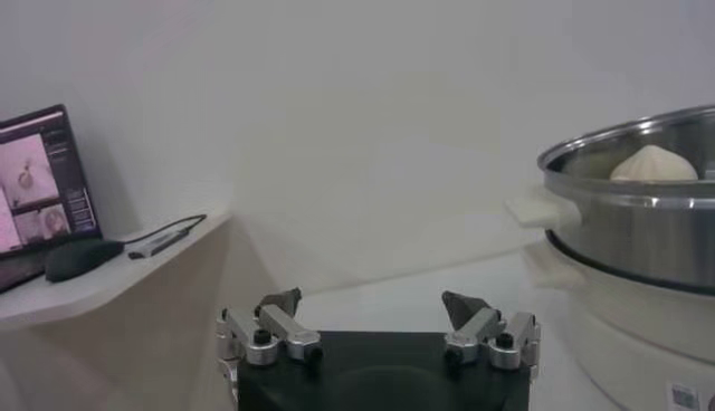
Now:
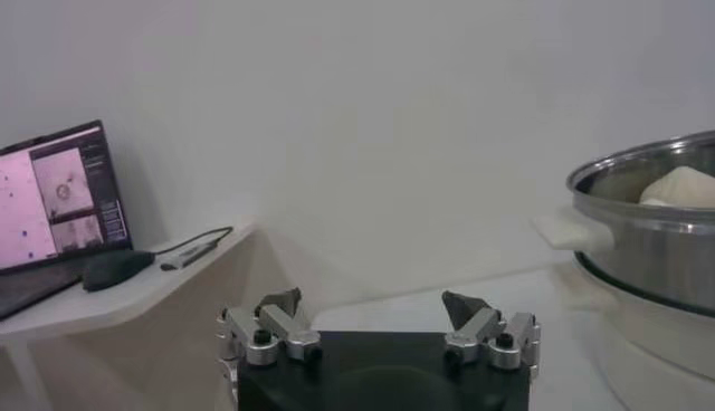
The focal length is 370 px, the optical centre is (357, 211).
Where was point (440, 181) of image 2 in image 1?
[417, 165]
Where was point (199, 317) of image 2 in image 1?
[175, 307]
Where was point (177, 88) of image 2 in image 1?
[144, 71]
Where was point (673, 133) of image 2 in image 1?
[643, 115]
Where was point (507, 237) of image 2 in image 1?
[484, 220]
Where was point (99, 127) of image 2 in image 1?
[62, 112]
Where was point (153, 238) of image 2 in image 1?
[123, 227]
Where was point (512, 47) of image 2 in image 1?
[487, 28]
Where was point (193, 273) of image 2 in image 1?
[163, 260]
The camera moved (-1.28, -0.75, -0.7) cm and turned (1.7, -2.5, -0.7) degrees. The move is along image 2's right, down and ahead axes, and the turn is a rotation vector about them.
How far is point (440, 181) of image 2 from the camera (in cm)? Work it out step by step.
Same point in image 1: (417, 165)
Lens distortion: small
Without the rotation = (417, 165) rotated by (-1.7, 2.5, 0.7) degrees = (434, 177)
Parallax in x = 434 − 440 = -6 px, too small to triangulate
Depth ≈ 65.1 cm
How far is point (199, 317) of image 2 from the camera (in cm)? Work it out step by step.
Same point in image 1: (175, 307)
Lens distortion: small
Without the rotation = (175, 307) rotated by (-1.7, 2.5, 0.7) degrees = (192, 315)
Parallax in x = 192 − 199 = -7 px, too small to triangulate
Depth ≈ 79.0 cm
